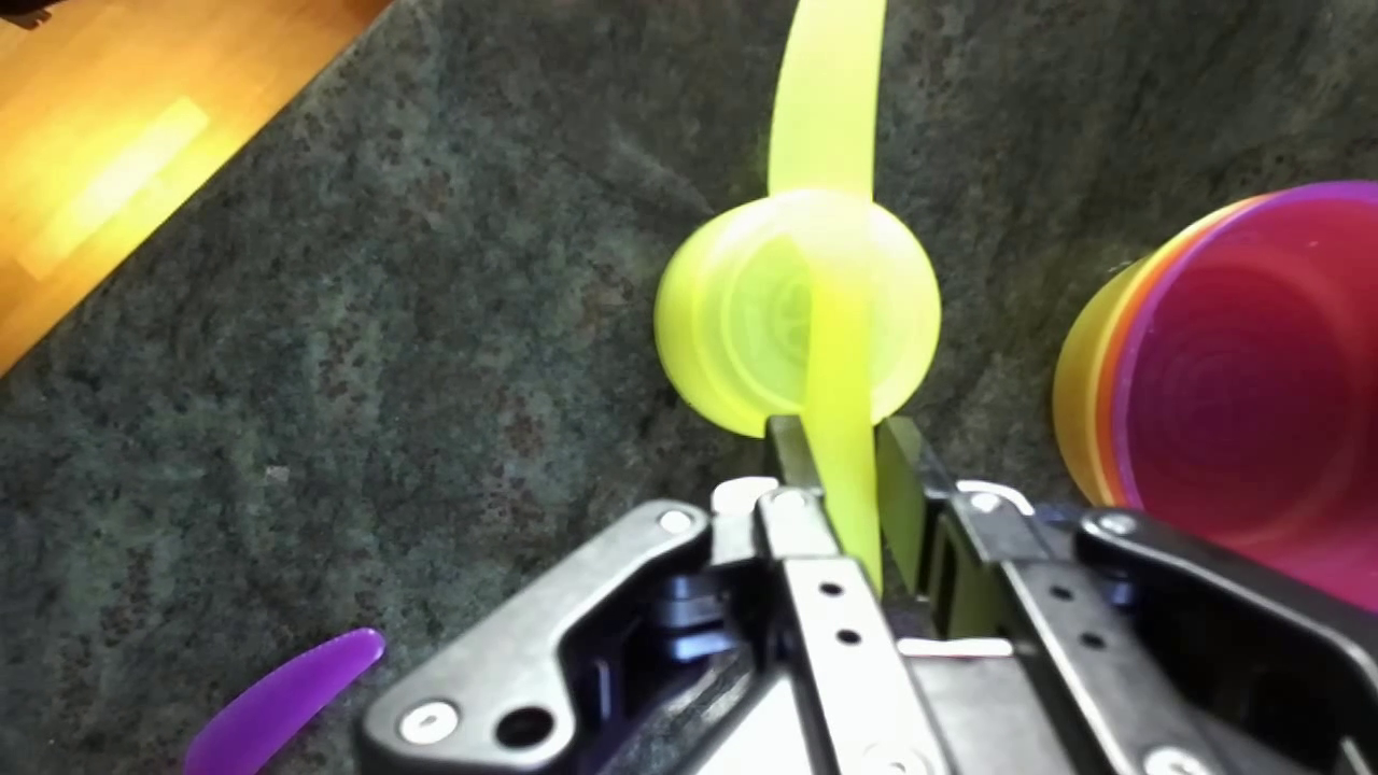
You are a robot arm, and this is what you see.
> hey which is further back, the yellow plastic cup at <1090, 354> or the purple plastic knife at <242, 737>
Comparing the yellow plastic cup at <1090, 354> with the purple plastic knife at <242, 737>, the object at greater depth is the purple plastic knife.
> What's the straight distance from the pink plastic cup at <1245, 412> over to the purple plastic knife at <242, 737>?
The pink plastic cup at <1245, 412> and the purple plastic knife at <242, 737> sit about 13.4 in from each other.
